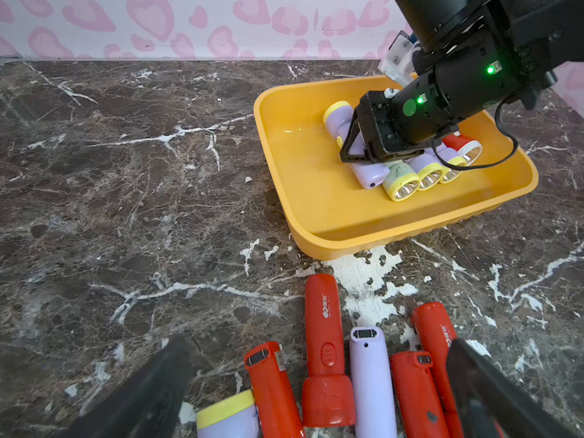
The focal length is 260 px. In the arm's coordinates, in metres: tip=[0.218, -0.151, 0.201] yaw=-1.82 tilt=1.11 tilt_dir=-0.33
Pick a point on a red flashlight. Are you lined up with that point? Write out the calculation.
Red flashlight: at (276, 409)
Spot straight below the gripper: (287, 383)
Offset right in the picture ≈ -0.007 m
Offset up in the picture ≈ -0.016 m
Picture right, in the arm's axes = (cos(yaw), sin(yaw)) = (cos(-1.82), sin(-1.82)) = (-0.247, -0.969)
Picture up, in the arm's axes = (-sin(yaw), cos(yaw)) = (0.969, -0.247)
Move = offset right × picture right + offset up × picture up = -0.007 × (-0.247, -0.969) + (-0.016) × (0.969, -0.247) = (-0.014, 0.011) m
Target = tip + move = (0.218, -0.151) + (-0.014, 0.011) = (0.204, -0.140) m
Length of the move = √((-0.014)² + 0.011²) = 0.018 m
Lined up (within 0.02 m)? 0.018 < 0.02, so yes
